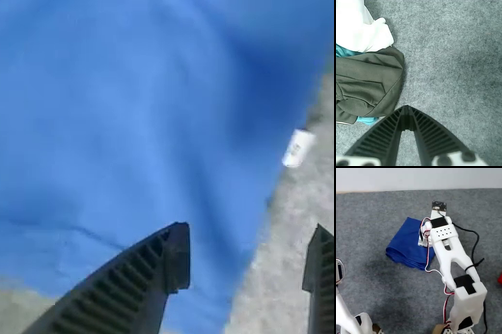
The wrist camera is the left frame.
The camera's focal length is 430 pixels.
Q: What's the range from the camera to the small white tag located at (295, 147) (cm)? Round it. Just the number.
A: 17
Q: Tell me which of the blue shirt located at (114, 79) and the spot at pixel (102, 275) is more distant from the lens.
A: blue shirt located at (114, 79)
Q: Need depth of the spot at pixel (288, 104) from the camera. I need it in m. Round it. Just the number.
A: 0.17
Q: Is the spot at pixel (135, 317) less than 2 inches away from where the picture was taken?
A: No.
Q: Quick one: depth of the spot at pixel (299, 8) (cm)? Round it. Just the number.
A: 16
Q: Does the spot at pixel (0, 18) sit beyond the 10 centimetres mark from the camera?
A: Yes.
